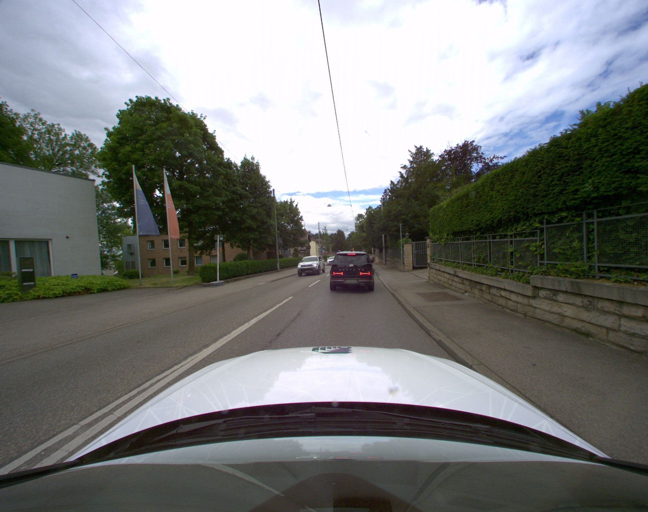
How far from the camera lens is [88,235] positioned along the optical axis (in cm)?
1701

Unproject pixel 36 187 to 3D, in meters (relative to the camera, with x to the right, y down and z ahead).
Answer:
(-17.89, -4.08, 14.84)

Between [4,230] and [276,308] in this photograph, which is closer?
[276,308]

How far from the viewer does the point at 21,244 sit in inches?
572

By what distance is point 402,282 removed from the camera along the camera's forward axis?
12.5 m

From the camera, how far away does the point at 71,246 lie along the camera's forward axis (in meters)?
16.2

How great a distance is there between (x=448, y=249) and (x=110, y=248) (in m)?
46.7

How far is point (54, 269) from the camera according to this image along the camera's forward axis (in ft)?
50.9

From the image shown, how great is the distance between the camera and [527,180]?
4512mm

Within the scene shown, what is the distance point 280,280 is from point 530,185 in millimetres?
15173

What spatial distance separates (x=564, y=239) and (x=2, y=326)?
13.6 m

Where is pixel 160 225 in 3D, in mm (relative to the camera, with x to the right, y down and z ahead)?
(-13293, -2244, 19189)

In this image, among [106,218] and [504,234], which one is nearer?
[504,234]

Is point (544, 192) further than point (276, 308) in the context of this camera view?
No

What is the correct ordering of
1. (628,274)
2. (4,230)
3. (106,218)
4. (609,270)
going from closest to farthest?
(628,274) < (609,270) < (4,230) < (106,218)

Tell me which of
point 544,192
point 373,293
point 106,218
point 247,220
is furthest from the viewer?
point 106,218

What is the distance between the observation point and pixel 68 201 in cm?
1618

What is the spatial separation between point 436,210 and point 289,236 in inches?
1184

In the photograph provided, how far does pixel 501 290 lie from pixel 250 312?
621 cm

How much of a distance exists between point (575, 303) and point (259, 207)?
2234 centimetres

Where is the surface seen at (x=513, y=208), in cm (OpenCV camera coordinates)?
(378, -93, 496)

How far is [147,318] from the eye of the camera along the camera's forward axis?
23.3 feet

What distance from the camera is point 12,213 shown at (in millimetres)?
13961
